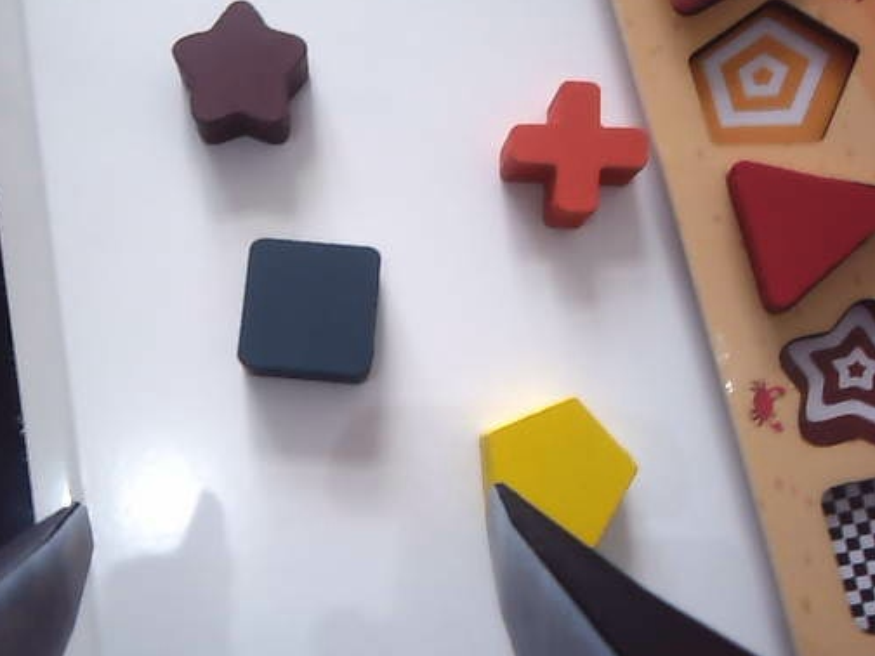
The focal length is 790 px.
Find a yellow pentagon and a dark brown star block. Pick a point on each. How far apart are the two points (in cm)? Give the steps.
Yellow pentagon: at (556, 457), depth ≈ 18.3 cm
Dark brown star block: at (243, 70), depth ≈ 19.4 cm
Gap across the image ≈ 11.9 cm
Depth gap = 19.4 - 18.3 = 1.1 cm
Distance = √(gap across the image² + depth gap²) = √(11.9² + 1.1²) = 12.0 cm
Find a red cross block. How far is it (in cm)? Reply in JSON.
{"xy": [572, 153], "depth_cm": 19.1}
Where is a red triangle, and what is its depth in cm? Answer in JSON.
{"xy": [802, 223], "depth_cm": 17.9}
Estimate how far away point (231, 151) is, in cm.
20.4
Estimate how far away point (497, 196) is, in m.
0.201
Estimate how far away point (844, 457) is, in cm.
18.1
